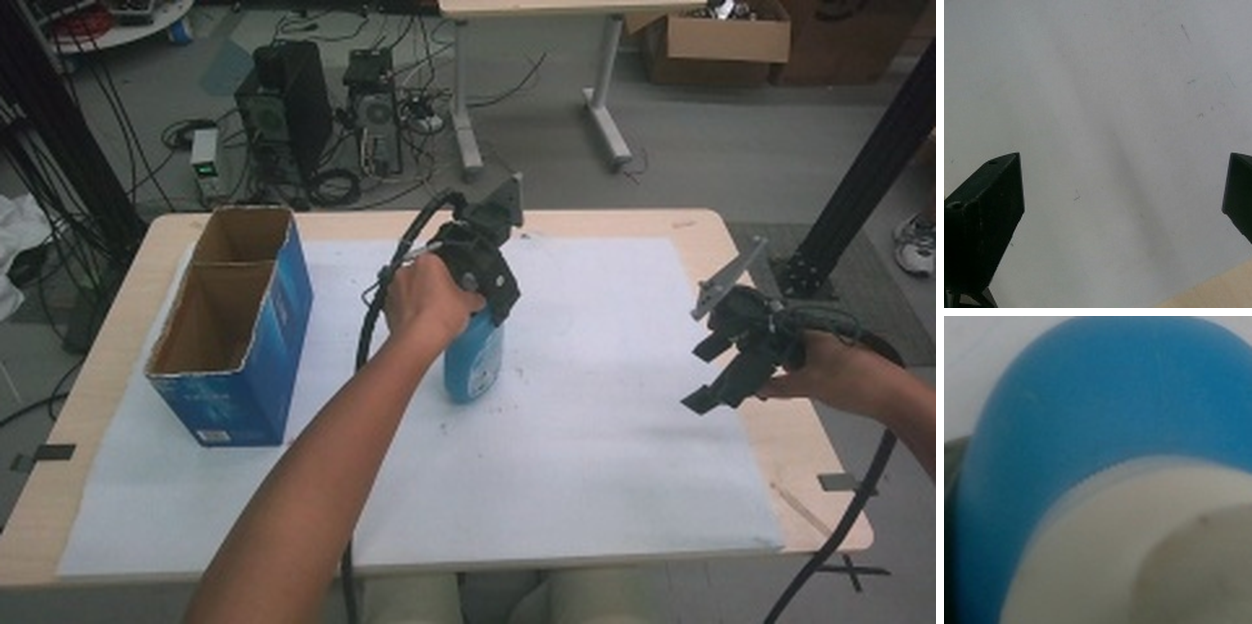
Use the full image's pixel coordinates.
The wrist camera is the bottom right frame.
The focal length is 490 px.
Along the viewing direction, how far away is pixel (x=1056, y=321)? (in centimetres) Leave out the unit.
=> 23.1
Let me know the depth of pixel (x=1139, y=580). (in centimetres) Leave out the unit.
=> 5.5
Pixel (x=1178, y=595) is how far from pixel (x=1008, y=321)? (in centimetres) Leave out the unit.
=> 19.9
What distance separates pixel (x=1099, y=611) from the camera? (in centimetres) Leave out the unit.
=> 5.6
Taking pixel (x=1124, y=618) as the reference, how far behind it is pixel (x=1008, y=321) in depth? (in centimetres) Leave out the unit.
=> 17.4
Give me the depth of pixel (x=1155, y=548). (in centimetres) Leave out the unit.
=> 5.5
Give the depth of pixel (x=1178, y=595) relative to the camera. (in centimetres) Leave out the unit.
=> 5.5
